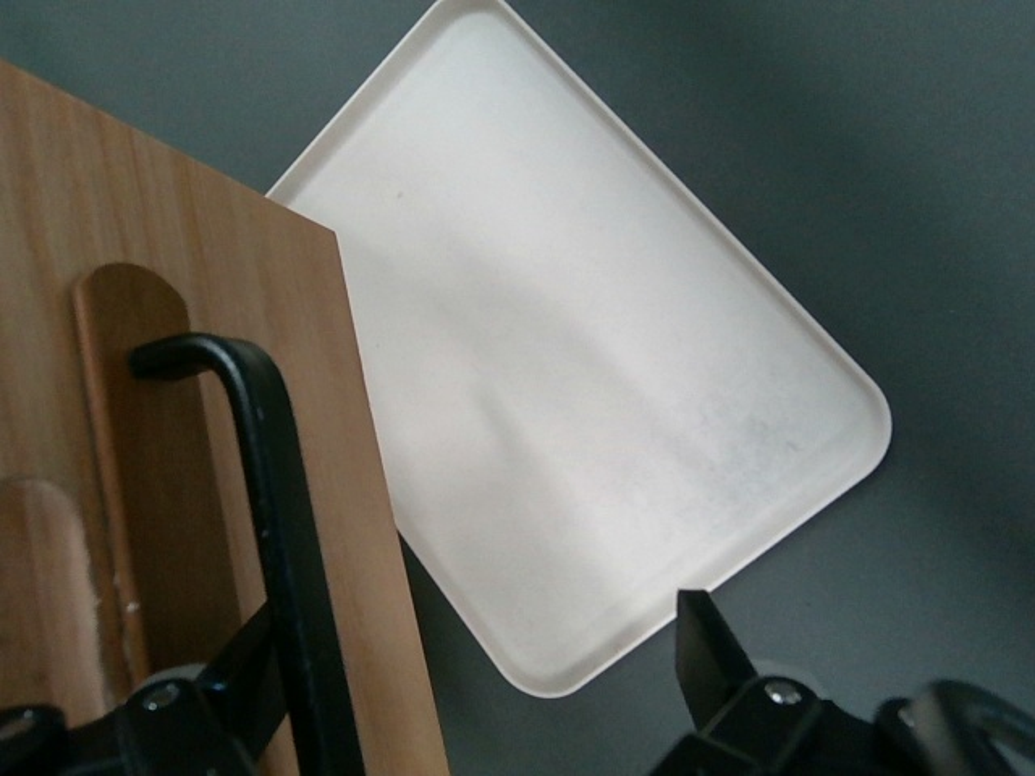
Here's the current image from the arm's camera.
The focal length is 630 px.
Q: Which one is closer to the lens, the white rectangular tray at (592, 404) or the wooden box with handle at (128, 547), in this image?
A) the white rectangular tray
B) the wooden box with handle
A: B) the wooden box with handle
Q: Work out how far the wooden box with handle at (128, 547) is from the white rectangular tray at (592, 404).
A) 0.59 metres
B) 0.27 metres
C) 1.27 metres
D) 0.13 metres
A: B) 0.27 metres
